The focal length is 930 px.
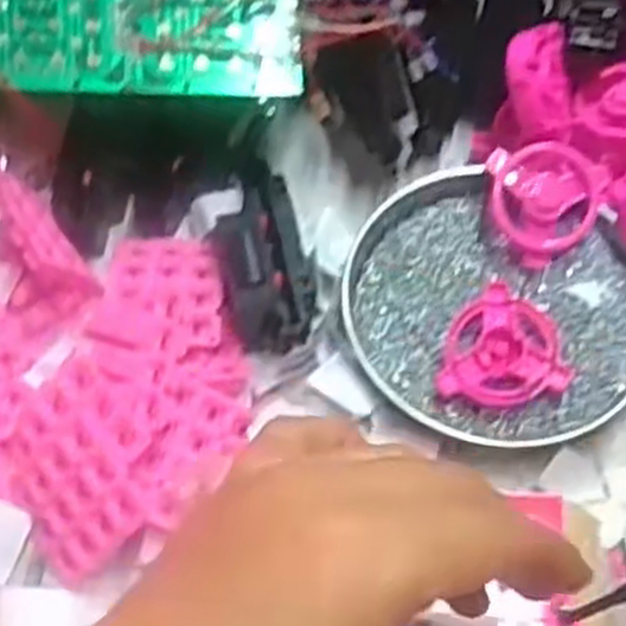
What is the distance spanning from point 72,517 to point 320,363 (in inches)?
4.62

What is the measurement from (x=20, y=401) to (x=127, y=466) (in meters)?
0.07

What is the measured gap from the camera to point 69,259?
0.41 metres

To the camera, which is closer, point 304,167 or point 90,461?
point 90,461

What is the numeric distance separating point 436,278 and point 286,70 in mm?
114

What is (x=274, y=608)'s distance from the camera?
0.18 m

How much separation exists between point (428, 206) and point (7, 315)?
195 millimetres

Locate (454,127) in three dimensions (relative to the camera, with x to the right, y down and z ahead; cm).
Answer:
(7.3, -9.5, 47.9)

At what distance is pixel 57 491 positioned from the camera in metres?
0.35

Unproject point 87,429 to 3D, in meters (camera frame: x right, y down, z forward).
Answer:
(-0.083, 0.043, 0.348)

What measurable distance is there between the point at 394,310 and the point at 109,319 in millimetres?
125

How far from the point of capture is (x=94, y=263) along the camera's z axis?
42.9 cm

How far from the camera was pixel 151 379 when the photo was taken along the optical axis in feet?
1.21

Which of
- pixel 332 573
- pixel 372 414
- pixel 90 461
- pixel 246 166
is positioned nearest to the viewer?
pixel 332 573

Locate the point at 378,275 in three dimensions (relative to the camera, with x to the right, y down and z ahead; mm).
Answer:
(30, -17, 428)

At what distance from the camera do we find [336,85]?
44.3cm

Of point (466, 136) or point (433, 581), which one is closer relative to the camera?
point (433, 581)

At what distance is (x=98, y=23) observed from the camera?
15.98 inches

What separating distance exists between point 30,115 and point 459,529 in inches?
11.10

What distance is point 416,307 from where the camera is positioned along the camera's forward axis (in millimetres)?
425

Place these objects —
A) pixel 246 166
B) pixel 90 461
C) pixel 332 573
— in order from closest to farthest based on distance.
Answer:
pixel 332 573 < pixel 90 461 < pixel 246 166

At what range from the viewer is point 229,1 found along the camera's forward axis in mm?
414

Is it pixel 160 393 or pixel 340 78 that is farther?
pixel 340 78
